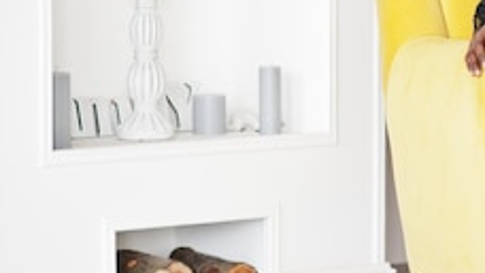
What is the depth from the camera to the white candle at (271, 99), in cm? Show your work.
Edges: (269, 64), (270, 135)
True size across the view ≈ 14.8 cm
Size in the image = √((270 − 269)² + (135 − 64)²) = 71 px
Focal length ≈ 2290 px
Depth = focal length × true size ÷ size in the image = 2290 × 14.8 ÷ 71 = 477.4 cm
